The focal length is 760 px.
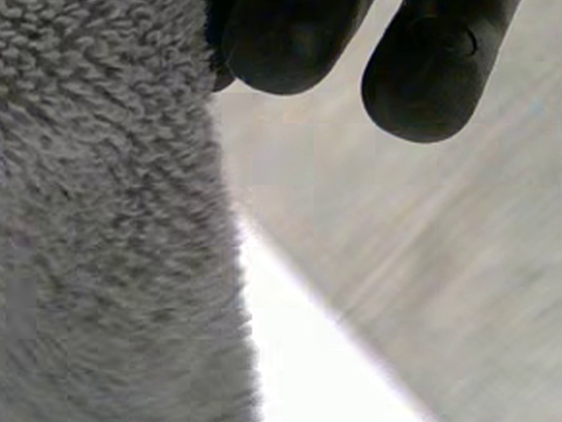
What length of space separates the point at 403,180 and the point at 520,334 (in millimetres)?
154

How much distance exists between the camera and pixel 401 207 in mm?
676

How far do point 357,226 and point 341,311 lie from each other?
0.077m

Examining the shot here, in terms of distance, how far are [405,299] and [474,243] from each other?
0.076 metres

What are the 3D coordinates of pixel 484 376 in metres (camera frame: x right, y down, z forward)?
(0.158, 0.129, 0.636)

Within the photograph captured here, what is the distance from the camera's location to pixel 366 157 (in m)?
0.693

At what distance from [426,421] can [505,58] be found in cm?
30.2

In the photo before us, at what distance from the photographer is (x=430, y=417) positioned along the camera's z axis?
0.655 m

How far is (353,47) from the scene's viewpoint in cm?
70.2

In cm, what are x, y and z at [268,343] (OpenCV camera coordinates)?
(-1.1, 10.2, 60.1)

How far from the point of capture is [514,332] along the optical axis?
0.625 meters

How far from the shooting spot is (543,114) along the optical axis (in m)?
0.617

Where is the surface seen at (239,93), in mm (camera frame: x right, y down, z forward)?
(-43, -120, 770)

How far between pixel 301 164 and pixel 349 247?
0.091 metres

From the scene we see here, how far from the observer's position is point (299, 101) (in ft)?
2.397

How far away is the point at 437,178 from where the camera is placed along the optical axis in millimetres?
659

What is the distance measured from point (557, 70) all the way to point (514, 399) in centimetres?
25.7

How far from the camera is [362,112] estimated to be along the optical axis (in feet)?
2.286
